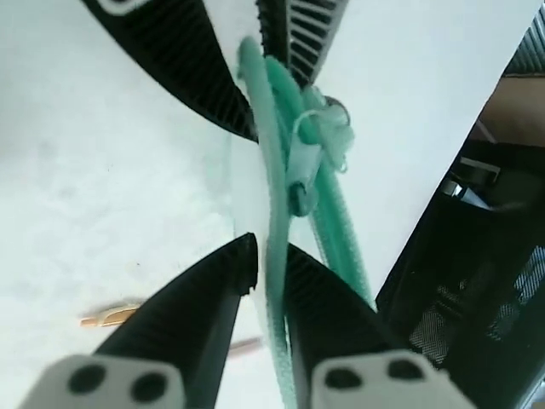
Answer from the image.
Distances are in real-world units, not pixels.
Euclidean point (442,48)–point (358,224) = 204 millimeters.
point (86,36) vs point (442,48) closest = Point (86,36).
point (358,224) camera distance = 431 millimeters.
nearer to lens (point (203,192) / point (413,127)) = Point (203,192).
